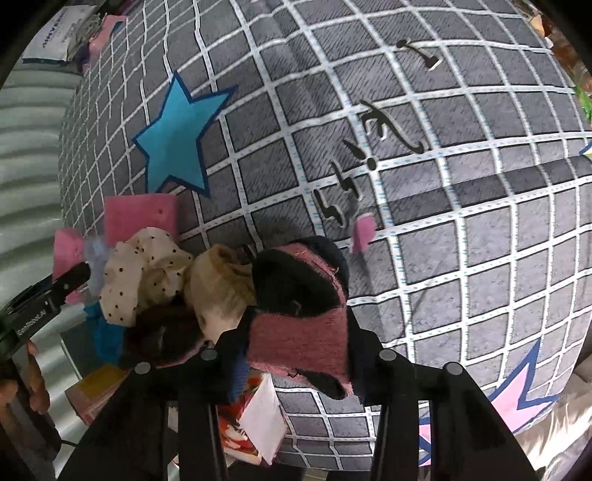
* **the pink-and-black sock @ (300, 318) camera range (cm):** 9.4
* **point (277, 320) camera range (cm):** 9.4
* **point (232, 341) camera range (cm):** 8.2
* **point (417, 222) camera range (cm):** 10.4
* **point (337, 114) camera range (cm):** 10.3
